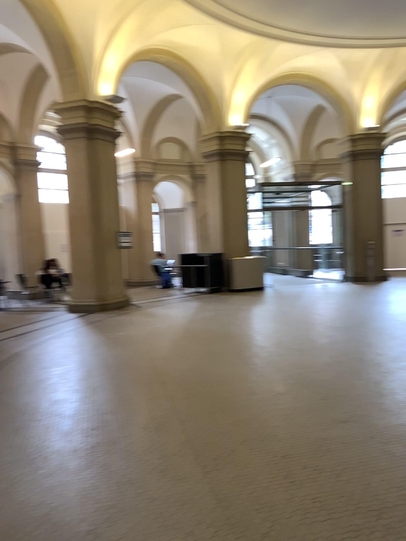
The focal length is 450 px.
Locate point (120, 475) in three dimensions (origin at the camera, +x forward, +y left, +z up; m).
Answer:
(2.79, 0.52, -1.28)

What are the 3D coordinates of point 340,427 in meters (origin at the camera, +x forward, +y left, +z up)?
(3.36, -1.02, -1.18)

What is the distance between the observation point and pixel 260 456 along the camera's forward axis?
2.94 metres

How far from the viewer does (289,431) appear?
3312 mm

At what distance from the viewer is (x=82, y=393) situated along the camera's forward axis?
4363 mm

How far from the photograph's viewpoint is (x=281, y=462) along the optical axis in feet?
9.36

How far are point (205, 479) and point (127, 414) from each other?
4.22 feet

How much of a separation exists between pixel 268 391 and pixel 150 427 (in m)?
1.24

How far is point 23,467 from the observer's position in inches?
116

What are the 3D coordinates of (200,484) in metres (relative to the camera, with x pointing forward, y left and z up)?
(2.65, 0.02, -1.27)

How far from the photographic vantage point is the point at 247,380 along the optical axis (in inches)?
179

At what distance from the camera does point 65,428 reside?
355cm

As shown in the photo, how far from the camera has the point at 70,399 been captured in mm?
4203

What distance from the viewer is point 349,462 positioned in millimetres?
2826
